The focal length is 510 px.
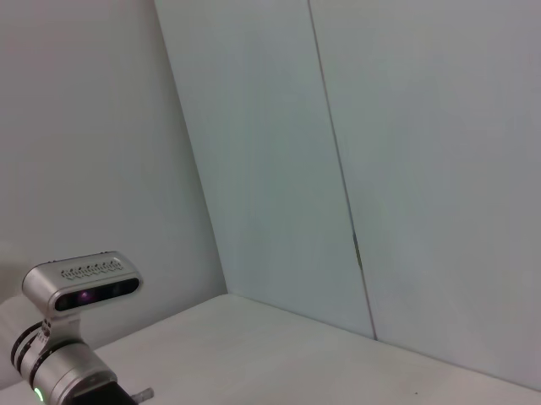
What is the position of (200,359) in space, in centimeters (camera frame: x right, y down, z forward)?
(-11.4, 23.4, 77.3)

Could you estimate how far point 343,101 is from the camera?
61.3cm

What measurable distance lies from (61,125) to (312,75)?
18.05 inches

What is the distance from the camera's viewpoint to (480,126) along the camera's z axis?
47.9 cm

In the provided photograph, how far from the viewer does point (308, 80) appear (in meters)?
0.653

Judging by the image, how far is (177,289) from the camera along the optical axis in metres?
0.992

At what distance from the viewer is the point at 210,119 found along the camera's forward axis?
891mm

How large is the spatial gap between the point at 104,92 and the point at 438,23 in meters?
0.614

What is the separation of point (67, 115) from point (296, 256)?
0.451 meters

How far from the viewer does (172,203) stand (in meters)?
0.978

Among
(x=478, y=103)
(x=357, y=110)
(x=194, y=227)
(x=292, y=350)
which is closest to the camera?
(x=478, y=103)

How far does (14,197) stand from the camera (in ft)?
2.707

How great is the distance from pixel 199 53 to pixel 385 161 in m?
0.423

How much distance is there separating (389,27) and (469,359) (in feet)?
1.211

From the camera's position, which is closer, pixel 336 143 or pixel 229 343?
pixel 336 143

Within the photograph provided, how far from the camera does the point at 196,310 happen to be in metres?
0.984

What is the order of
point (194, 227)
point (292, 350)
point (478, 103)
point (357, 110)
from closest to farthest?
point (478, 103) < point (357, 110) < point (292, 350) < point (194, 227)

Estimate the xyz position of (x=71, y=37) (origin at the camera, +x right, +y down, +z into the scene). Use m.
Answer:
(-0.342, -0.279, 0.862)

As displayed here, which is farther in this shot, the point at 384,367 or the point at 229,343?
the point at 229,343

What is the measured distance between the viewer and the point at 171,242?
98.1 centimetres

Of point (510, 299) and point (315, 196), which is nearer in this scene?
point (510, 299)

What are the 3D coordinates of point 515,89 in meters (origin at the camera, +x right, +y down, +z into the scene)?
(0.205, -0.098, 0.443)

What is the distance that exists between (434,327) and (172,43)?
660mm
